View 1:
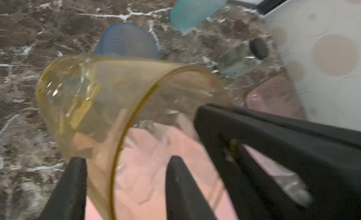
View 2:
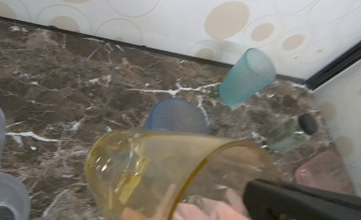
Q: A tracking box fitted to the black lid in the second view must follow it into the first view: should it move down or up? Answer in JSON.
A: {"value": "up"}
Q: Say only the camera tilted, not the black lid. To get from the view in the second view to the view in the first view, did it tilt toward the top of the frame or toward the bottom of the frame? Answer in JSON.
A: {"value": "toward the bottom of the frame"}
